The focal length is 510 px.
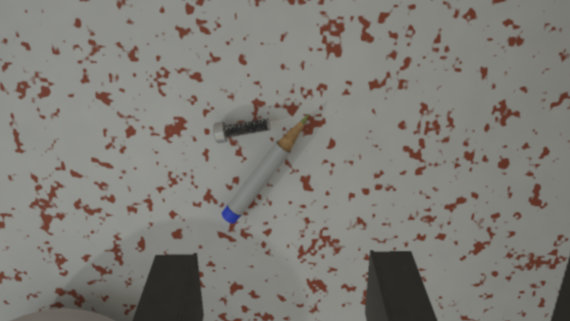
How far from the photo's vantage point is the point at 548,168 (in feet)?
1.02

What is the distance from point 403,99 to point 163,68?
0.14 metres

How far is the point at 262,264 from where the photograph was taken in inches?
13.49

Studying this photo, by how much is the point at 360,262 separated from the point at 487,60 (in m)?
0.15

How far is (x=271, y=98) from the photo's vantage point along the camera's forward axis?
0.30 meters

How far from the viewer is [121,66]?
0.29 meters

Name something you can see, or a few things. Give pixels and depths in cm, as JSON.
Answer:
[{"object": "bolt", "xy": [239, 129], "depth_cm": 29.6}, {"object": "marker", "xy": [262, 174], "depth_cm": 30.4}]

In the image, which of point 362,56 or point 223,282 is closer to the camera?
point 362,56

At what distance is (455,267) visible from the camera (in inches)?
13.39

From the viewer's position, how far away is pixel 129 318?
0.36 metres

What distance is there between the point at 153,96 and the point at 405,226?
17.7 centimetres

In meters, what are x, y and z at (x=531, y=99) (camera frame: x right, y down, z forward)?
(0.143, -0.035, 0.294)

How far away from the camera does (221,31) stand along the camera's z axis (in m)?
0.28

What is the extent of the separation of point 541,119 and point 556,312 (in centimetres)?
50.1

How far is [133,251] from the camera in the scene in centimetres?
34.1

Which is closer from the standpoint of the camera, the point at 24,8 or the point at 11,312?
the point at 24,8

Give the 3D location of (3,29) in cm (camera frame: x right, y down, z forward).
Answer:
(-15.7, -7.3, 28.5)
